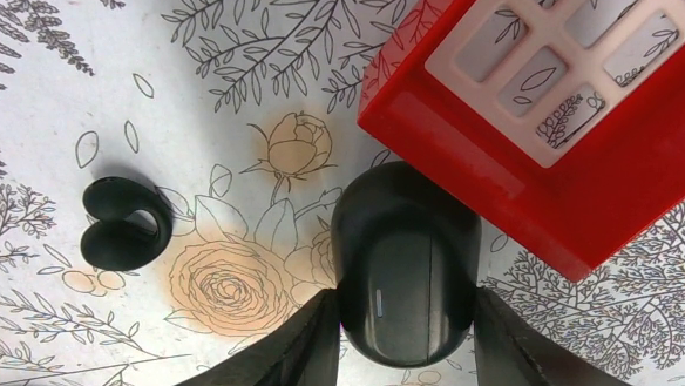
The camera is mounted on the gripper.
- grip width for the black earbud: 0.02m
